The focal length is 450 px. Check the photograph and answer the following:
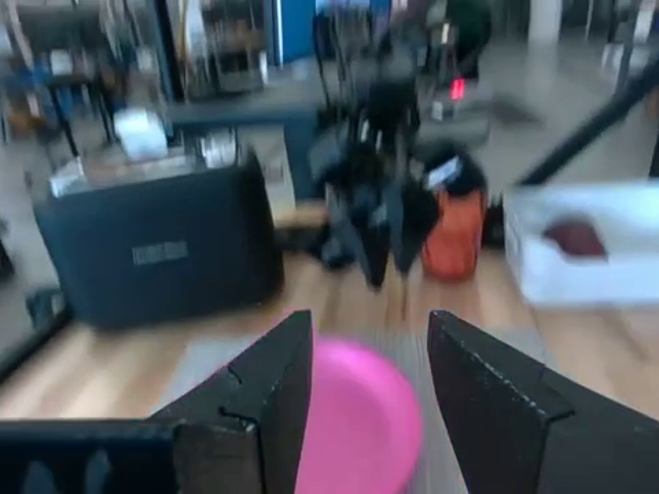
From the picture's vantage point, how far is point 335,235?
0.446m

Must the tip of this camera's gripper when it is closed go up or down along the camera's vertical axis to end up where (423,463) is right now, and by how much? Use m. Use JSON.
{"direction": "down", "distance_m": 0.141}

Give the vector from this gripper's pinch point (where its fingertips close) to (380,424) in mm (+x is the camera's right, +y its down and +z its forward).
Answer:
(31, 124, 248)

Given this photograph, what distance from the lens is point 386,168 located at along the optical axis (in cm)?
40.9

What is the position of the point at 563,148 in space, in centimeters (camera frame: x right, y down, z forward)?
(28.0, -11.7, 52.9)

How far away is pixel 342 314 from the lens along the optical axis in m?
0.506

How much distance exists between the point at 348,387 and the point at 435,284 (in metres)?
0.196

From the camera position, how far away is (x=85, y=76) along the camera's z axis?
379.3 cm

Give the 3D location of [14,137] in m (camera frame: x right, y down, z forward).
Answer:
(-2.880, -0.997, 4.039)

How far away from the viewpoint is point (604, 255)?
46.9 cm

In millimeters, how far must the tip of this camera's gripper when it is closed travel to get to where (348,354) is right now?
318

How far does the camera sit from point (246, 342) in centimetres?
48.0

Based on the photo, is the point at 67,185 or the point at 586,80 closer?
the point at 67,185

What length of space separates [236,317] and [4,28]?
4.420 m

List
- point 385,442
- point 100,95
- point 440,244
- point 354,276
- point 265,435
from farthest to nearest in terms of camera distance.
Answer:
point 100,95 > point 354,276 > point 440,244 > point 385,442 > point 265,435

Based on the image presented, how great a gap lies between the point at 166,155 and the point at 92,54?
405.6 cm

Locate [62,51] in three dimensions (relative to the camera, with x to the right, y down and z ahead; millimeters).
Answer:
(-2232, -1634, 3699)

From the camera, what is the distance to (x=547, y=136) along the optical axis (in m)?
3.351

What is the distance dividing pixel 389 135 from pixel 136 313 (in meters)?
0.337

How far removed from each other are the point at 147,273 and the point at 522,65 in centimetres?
508.6

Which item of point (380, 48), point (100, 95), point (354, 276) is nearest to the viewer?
point (380, 48)

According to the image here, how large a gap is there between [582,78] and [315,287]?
475.3 cm

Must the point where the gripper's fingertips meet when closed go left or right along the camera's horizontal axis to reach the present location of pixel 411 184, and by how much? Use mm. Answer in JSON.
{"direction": "right", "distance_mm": 61}

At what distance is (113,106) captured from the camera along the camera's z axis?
400.1 centimetres

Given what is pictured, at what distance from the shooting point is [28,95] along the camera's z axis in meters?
3.850

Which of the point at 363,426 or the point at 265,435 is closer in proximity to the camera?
the point at 265,435

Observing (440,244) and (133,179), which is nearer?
(133,179)
